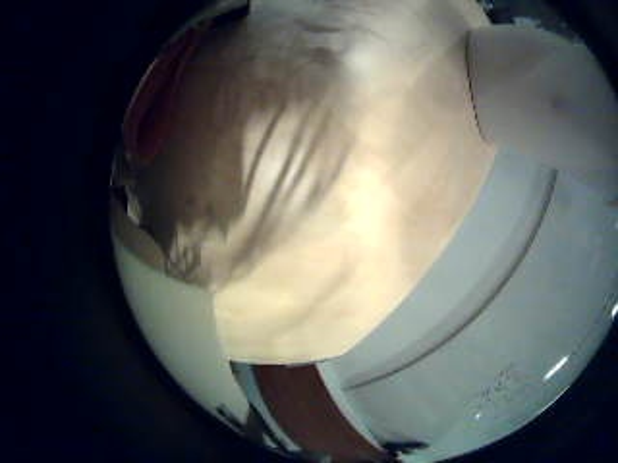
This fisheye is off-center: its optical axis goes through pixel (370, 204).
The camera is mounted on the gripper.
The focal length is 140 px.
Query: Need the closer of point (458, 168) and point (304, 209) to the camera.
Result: point (304, 209)
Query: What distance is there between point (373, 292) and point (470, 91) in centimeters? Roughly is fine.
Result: 25 cm
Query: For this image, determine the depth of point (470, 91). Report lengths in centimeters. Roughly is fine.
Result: 10 cm
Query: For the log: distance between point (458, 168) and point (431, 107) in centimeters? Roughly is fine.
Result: 8 cm
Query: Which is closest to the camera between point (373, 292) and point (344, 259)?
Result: point (344, 259)
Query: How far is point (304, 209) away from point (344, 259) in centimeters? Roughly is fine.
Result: 6 cm
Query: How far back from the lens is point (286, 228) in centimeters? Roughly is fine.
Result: 8 cm
